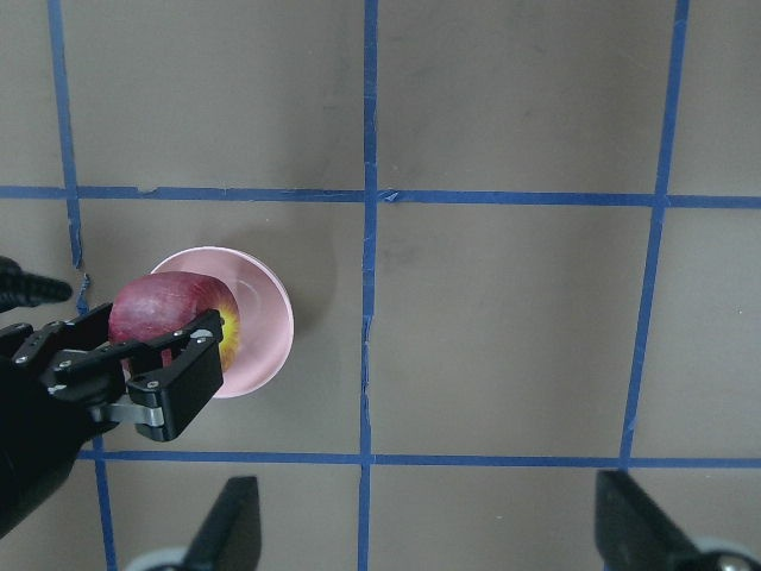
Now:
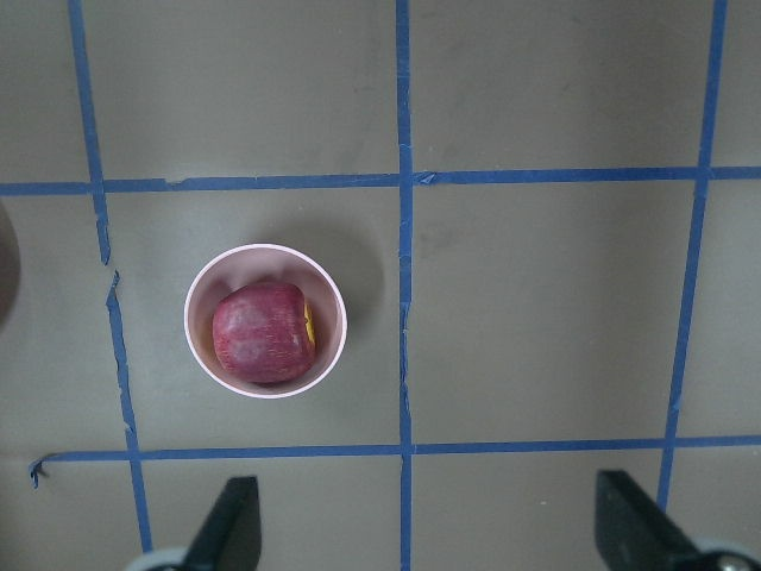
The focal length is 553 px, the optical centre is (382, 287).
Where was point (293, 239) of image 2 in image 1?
[257, 249]
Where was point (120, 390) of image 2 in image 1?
hidden
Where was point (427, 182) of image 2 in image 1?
[391, 200]
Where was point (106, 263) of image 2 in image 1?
[77, 266]
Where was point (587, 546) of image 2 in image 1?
[542, 562]
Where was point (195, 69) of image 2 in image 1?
[169, 83]
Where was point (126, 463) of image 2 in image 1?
[91, 462]
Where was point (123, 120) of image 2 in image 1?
[98, 129]
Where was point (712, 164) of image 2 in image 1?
[669, 192]
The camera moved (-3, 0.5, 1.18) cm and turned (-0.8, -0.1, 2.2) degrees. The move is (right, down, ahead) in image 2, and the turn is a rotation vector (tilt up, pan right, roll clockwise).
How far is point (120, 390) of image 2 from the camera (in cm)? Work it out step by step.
Same point in image 1: hidden, so can't triangulate
Depth by eye ~ 47.6 cm
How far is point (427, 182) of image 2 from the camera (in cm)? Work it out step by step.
Same point in image 1: (391, 200)
Lens distortion: small
Corrected for the turn = (391, 200) rotated by (0.8, 0.1, -2.2) degrees = (388, 192)
Shift in x = 388 - 427 = -39 px
Pixels from centre = 388 - 382 = 6 px
Depth = (focal length * move right - pixels from centre * move ahead) / shift = (553 * (-3) - 6 * 1.18) / (-39) = (-1659 - 7.08) / (-39) = -1666.08 / (-39) = 42.7 cm
